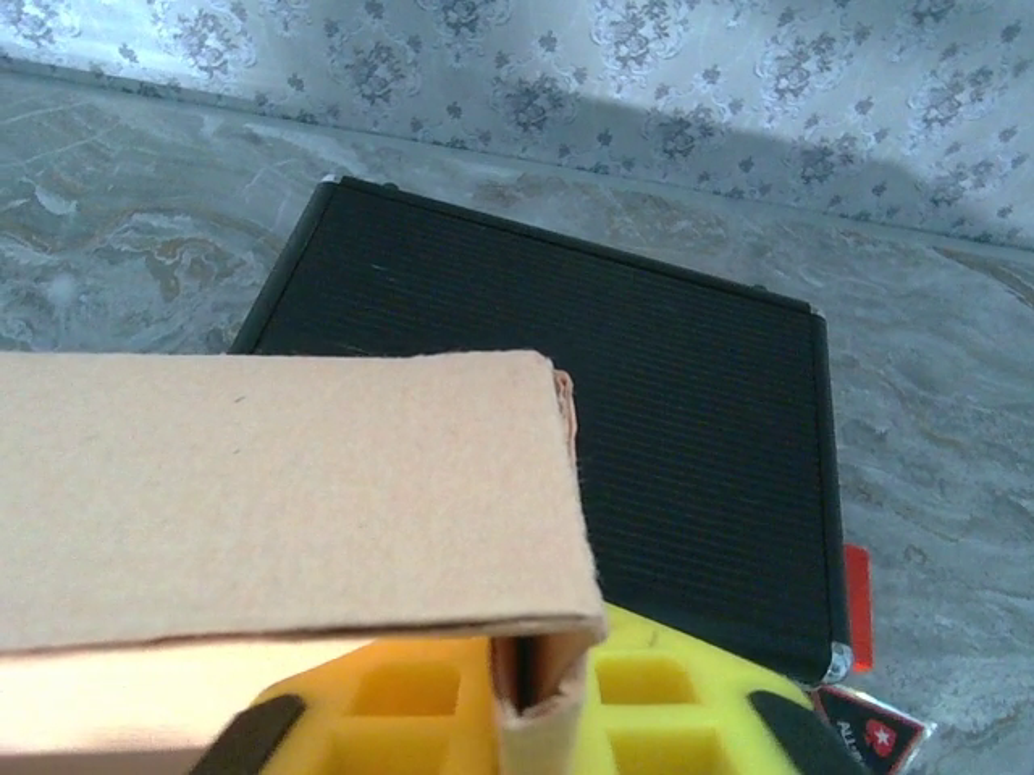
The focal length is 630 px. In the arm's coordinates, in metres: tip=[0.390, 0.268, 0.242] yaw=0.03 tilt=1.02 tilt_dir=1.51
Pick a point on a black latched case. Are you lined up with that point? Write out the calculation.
Black latched case: pixel (701, 372)
Going straight down, the gripper lands at: (526, 626)
Gap right in the picture ≈ 0.115 m
Gap up in the picture ≈ 0.159 m
Picture right, in the arm's axes = (cos(yaw), sin(yaw)) = (cos(0.03), sin(0.03)) = (1.000, 0.030)
Picture up, in the arm's axes = (-sin(yaw), cos(yaw)) = (-0.030, 1.000)
Move = gap right × picture right + gap up × picture up = 0.115 × (1.000, 0.030) + 0.159 × (-0.030, 1.000) = (0.110, 0.162) m
Target = tip + move = (0.390, 0.268) + (0.110, 0.162) = (0.500, 0.430) m
Distance to move = √(0.110² + 0.162²) = 0.196 m
Lined up (within 0.02 m)? 0.196 ≥ 0.02, so no
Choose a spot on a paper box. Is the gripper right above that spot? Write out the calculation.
Paper box: pixel (220, 520)
Going straight down, the gripper lands at: (526, 626)
Gap right in the picture ≈ -0.037 m
Gap up in the picture ≈ 0.003 m
Picture right, in the arm's axes = (cos(yaw), sin(yaw)) = (cos(0.03), sin(0.03)) = (1.000, 0.030)
Picture up, in the arm's axes = (-sin(yaw), cos(yaw)) = (-0.030, 1.000)
Move = gap right × picture right + gap up × picture up = -0.037 × (1.000, 0.030) + 0.003 × (-0.030, 1.000) = (-0.037, 0.002) m
Target = tip + move = (0.390, 0.268) + (-0.037, 0.002) = (0.353, 0.270) m
Distance to move = √((-0.037)² + 0.002²) = 0.037 m
Lined up (within 0.02 m)? 0.037 ≥ 0.02, so no
